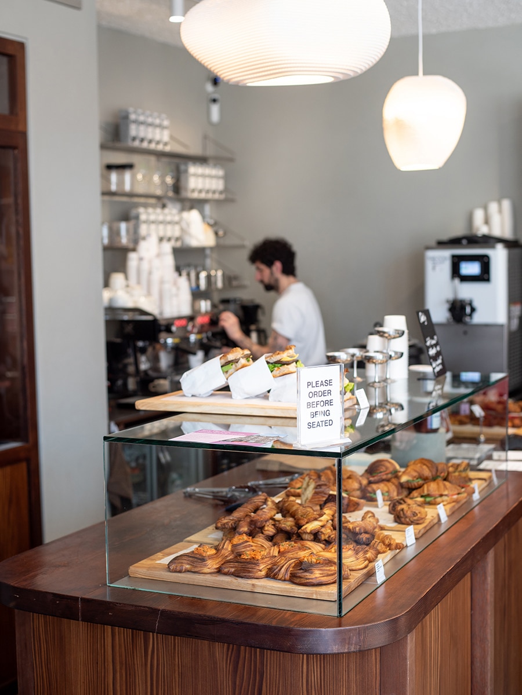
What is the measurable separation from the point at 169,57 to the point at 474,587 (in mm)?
4937

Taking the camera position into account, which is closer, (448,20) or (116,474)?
(116,474)

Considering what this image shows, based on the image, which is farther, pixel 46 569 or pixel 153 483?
pixel 153 483

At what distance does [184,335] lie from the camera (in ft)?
17.0

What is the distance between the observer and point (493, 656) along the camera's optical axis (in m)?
2.37

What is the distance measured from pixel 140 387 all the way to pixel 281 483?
2350 millimetres

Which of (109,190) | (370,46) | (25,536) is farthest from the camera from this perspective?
(109,190)

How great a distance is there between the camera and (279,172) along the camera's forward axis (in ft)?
21.2

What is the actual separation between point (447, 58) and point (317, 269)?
5.77 ft

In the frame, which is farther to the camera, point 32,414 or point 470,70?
point 470,70

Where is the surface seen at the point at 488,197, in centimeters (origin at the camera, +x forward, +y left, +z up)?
(571, -157, 104)

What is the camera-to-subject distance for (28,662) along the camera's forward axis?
192cm

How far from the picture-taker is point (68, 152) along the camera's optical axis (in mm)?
3486

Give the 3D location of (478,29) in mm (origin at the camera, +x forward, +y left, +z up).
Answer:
(5621, -1473, 2161)

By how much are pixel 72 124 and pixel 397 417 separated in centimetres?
216

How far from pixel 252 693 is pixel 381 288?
15.3ft

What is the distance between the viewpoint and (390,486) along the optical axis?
2.35m

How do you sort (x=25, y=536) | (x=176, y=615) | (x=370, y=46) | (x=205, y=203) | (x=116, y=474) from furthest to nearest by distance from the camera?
(x=205, y=203) → (x=116, y=474) → (x=25, y=536) → (x=370, y=46) → (x=176, y=615)

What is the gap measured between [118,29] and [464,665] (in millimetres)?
4793

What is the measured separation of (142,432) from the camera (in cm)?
187

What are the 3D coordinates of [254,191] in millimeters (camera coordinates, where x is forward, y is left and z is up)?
(6590, 48, 1238)

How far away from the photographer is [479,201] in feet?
18.9

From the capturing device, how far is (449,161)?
19.1 ft
